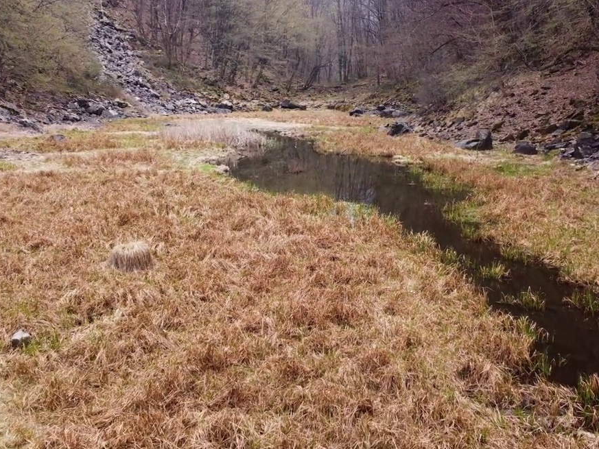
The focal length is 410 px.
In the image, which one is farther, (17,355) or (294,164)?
(294,164)

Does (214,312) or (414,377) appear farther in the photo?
(214,312)

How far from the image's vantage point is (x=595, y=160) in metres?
14.8

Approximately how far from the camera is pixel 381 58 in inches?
2294

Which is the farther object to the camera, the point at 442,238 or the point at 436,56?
the point at 436,56

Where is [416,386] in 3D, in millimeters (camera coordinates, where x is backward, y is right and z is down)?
(-4311, 1243, 1714)

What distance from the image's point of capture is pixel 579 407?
4.21 metres

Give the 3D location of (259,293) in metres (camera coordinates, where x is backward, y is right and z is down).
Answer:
(-6.29, -0.61, 1.07)

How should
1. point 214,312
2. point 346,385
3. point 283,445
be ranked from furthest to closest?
point 214,312
point 346,385
point 283,445

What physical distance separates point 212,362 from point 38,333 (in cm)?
222

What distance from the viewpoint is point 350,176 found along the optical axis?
17.3m

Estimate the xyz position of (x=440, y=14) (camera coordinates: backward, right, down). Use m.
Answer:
(-38.26, 13.05, -19.50)

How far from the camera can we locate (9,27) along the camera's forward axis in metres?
26.4

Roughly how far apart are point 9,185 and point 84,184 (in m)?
1.74

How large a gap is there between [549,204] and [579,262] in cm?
397

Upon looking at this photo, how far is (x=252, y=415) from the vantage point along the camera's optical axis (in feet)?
12.8

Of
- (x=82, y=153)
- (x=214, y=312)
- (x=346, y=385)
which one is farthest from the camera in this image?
(x=82, y=153)

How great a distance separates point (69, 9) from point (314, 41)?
1992 inches

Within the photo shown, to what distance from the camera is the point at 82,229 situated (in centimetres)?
815

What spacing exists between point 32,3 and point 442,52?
32.5 meters

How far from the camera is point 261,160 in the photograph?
20.1m

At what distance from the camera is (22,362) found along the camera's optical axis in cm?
436

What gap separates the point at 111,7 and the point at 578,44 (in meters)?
60.9
